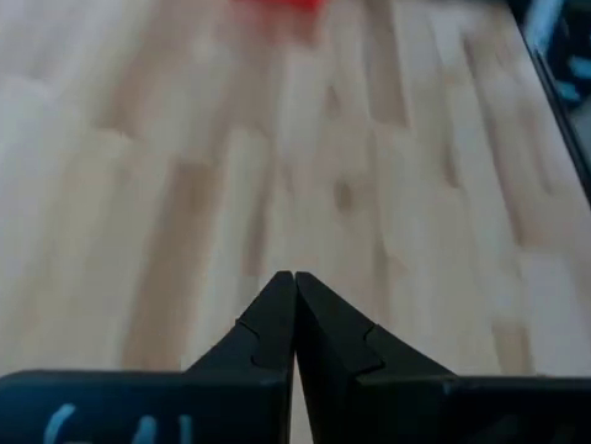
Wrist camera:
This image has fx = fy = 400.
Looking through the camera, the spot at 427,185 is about 377mm away.
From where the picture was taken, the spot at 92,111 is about 336mm away.
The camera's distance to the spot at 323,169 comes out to 360mm.
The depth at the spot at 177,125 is 349mm.
